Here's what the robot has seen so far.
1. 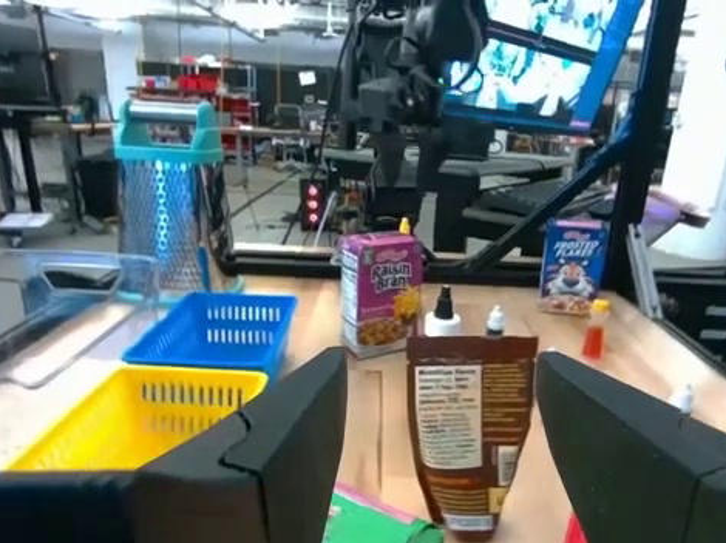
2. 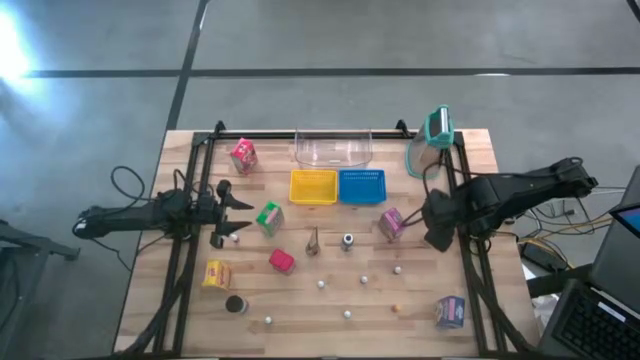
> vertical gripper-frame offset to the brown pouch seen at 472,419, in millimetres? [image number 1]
123 millimetres down
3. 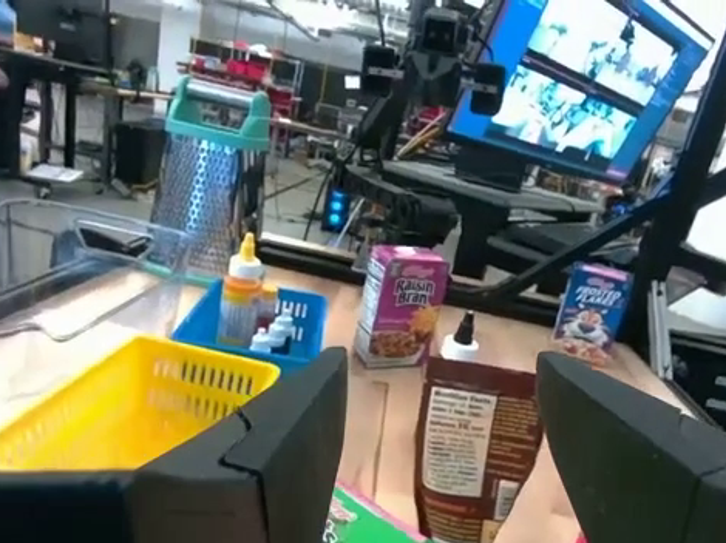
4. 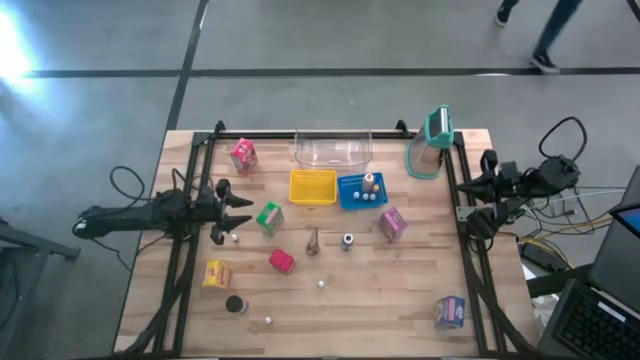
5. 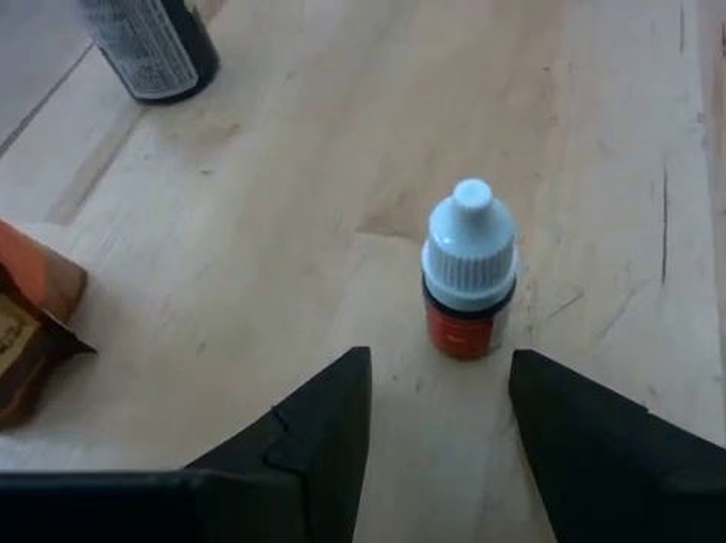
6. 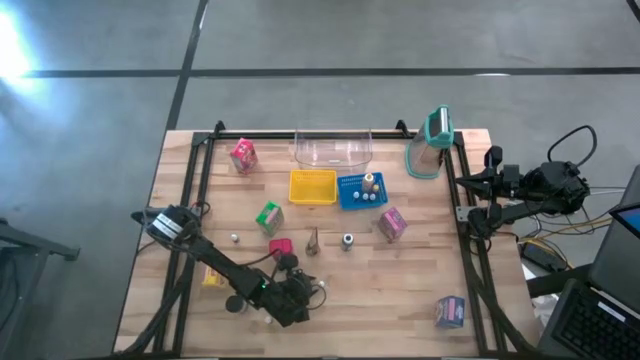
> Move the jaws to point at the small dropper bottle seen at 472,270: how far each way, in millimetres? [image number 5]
2 millimetres right and 28 millimetres up
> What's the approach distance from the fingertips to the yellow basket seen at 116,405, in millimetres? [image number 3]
197 millimetres
